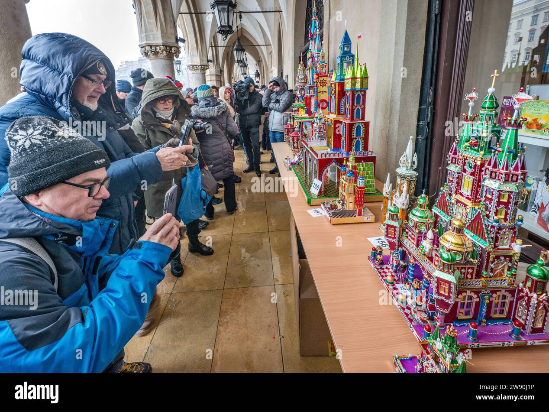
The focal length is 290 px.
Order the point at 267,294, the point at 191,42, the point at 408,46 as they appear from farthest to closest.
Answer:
the point at 191,42
the point at 267,294
the point at 408,46

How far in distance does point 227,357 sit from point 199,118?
3404mm

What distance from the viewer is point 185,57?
1340cm

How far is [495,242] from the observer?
3.93 feet

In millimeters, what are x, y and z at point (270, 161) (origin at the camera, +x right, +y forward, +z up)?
(-111, 8774, 1316)

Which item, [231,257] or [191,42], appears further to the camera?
[191,42]

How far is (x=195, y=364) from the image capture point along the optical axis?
7.75 feet

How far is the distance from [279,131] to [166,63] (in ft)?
10.8

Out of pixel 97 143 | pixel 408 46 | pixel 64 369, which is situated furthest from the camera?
pixel 408 46

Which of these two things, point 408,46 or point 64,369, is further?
point 408,46

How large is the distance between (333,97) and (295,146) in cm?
170

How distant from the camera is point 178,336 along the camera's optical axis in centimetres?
267

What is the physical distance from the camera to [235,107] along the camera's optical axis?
7024 millimetres

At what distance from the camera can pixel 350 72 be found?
9.10 ft

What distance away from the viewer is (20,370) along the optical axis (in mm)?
849

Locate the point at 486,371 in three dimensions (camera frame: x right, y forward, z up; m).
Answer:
(0.77, 1.06, -0.60)

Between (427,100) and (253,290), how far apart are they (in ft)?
8.20

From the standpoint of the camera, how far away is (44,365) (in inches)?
33.8

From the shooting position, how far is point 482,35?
6.99 feet

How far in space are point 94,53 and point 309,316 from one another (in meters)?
2.24

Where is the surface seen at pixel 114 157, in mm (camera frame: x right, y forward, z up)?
(-1124, 2072, 341)

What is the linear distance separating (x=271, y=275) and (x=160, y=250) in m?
2.40

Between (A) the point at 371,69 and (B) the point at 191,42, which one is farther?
(B) the point at 191,42
